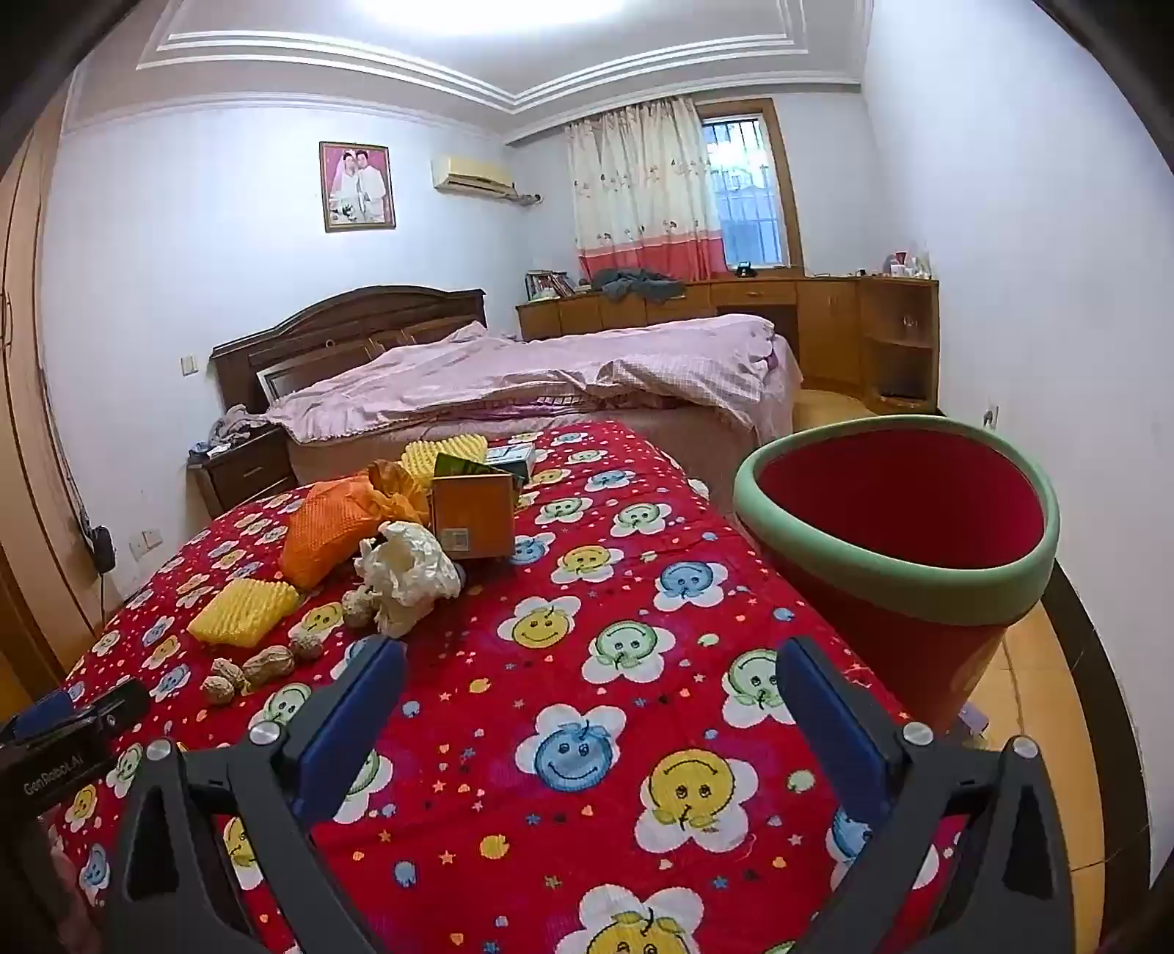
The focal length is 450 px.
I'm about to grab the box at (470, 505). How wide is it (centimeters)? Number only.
4.4
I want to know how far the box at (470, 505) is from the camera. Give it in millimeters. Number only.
231
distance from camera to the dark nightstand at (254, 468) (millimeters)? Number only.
1525
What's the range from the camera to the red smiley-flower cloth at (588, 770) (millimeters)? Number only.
129
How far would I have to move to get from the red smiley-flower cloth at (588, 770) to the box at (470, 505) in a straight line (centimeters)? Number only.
14.8
